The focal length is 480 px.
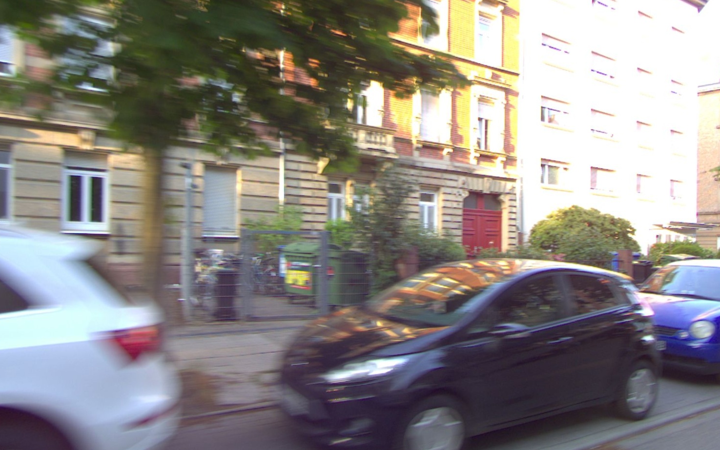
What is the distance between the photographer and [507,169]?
838 inches

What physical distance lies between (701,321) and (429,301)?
150 inches

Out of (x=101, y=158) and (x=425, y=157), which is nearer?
(x=101, y=158)

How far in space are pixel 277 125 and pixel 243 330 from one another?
3.75 m

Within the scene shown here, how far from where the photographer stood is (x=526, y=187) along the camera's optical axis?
2193 cm

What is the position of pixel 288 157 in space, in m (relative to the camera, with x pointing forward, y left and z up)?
(15.95, 2.35, 2.13)

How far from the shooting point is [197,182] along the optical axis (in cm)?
1439

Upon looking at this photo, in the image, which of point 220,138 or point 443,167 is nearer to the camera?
point 220,138

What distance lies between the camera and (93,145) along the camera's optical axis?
12920 mm

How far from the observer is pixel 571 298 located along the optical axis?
16.7ft

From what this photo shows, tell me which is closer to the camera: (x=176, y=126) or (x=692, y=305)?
(x=176, y=126)

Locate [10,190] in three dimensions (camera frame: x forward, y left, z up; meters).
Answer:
(11.98, 8.70, 0.83)

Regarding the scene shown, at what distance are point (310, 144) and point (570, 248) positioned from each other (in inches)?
425

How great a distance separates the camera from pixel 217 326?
26.6ft

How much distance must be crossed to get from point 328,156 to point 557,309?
3.59 metres

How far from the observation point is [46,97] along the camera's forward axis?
492 cm

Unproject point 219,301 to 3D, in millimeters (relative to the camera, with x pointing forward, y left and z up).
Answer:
(8874, 2616, -1374)

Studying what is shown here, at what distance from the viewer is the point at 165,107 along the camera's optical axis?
409cm

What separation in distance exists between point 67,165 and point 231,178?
5.42 meters

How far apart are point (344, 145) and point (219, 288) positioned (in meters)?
4.14

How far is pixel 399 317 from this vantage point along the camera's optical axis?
3.86m

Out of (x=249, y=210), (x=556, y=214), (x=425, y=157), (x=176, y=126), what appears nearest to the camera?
(x=176, y=126)

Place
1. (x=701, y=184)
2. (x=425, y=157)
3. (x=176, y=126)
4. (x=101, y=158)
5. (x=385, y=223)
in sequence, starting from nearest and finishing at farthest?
(x=176, y=126), (x=385, y=223), (x=101, y=158), (x=425, y=157), (x=701, y=184)
